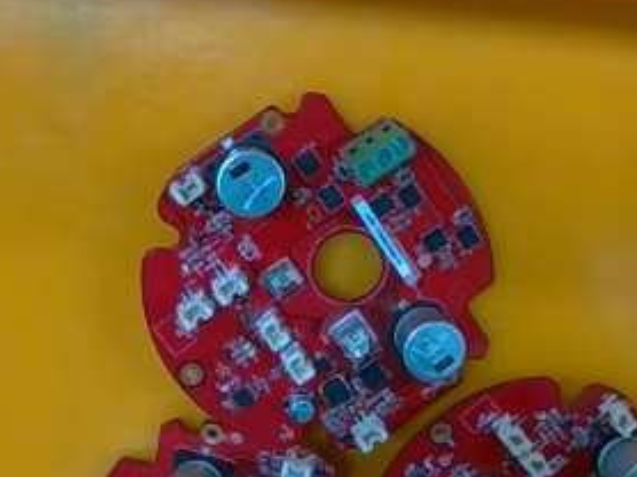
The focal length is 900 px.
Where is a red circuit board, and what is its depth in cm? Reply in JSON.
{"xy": [207, 308], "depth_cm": 23.3}
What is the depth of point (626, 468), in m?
0.239
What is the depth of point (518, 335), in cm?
25.2
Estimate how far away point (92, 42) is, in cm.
22.8
